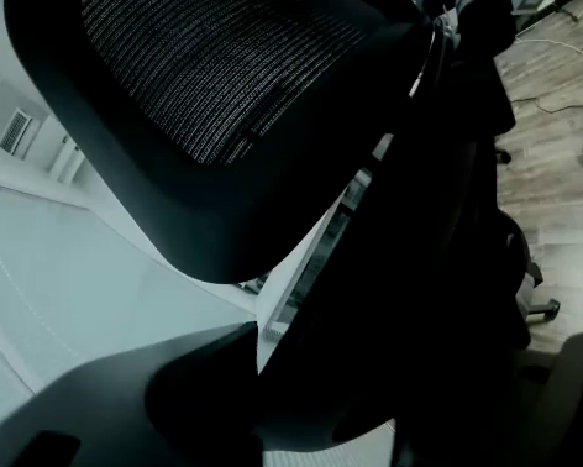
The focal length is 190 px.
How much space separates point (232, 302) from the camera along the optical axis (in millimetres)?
1385

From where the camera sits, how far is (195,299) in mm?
1106

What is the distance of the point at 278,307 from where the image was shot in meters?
1.08

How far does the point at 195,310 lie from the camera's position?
38.07 inches

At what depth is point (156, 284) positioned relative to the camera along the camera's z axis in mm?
962

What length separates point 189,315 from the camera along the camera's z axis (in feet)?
2.90

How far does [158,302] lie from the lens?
2.687ft
